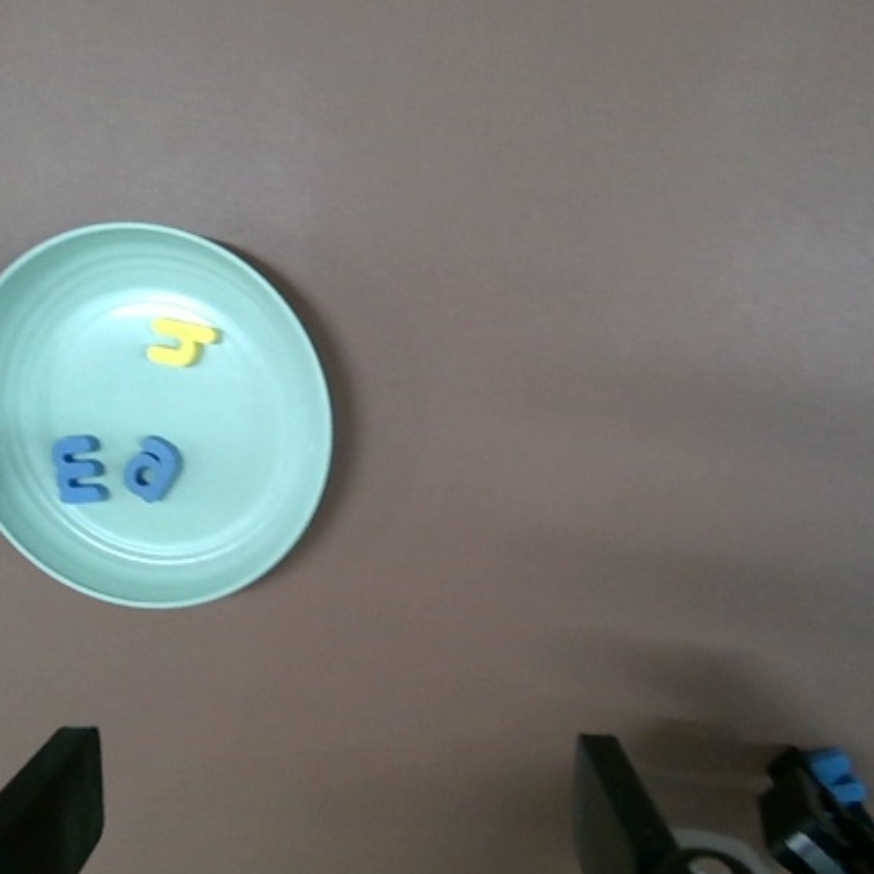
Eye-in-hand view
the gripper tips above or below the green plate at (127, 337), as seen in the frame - below
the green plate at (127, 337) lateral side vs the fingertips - left
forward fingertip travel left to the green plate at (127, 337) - 26.9 cm
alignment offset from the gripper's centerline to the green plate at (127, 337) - left: 12.9 cm, up: 10.9 cm
